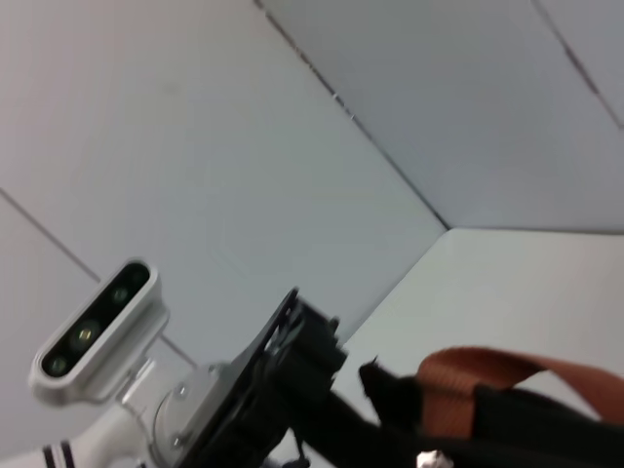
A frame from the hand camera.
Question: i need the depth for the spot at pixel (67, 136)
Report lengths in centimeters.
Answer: 77.5 centimeters

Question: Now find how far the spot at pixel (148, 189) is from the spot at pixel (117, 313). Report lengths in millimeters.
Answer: 516 millimeters

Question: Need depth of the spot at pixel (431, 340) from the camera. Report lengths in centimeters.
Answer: 71.9 centimeters

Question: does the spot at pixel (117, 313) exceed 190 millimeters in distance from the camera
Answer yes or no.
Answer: yes

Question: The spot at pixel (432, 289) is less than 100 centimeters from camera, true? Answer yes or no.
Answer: yes

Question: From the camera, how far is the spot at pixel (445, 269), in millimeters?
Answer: 830 millimeters

